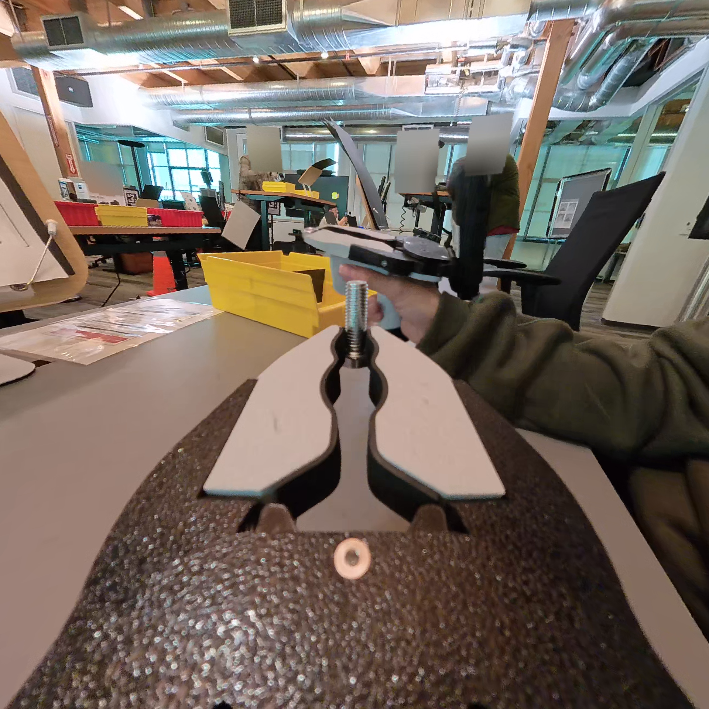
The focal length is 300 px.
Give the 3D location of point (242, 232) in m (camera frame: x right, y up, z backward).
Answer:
(-1.253, 1.360, -3.325)

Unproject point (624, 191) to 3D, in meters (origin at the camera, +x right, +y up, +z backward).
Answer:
(0.904, 0.545, -0.994)

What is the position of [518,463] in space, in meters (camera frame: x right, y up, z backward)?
(0.038, -0.025, -0.069)

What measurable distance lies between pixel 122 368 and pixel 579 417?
0.49 meters

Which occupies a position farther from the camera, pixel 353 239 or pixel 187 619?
pixel 353 239

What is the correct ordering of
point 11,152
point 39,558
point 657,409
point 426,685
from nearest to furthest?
point 426,685, point 39,558, point 657,409, point 11,152

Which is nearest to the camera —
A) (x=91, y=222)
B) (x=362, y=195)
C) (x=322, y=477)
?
(x=322, y=477)

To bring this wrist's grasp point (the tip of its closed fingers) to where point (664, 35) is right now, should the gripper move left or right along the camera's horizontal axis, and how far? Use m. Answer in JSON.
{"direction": "right", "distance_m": 2.499}

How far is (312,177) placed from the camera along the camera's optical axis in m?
3.51

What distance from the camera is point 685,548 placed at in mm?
198

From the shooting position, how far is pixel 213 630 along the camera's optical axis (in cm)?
4.2

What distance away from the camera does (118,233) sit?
60.87 inches

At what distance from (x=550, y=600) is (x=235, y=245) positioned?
12.754 feet

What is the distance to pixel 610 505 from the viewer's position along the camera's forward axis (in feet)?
0.70

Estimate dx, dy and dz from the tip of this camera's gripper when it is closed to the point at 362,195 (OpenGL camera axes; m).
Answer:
(0.032, 0.628, -1.050)

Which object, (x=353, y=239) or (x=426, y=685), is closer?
(x=426, y=685)

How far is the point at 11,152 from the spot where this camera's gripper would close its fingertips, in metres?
0.42

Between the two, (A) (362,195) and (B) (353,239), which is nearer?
(B) (353,239)

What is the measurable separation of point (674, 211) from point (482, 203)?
427.3cm

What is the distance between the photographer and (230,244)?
3.53 m

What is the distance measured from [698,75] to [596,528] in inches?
195.94

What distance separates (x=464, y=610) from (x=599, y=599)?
0.02 m

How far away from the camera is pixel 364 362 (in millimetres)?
132

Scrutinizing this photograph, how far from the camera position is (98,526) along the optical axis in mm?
177

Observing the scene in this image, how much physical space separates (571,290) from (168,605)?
129.5 centimetres

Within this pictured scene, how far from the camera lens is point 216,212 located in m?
3.79

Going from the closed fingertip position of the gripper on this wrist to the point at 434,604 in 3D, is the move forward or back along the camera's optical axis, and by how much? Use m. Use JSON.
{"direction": "back", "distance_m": 0.099}
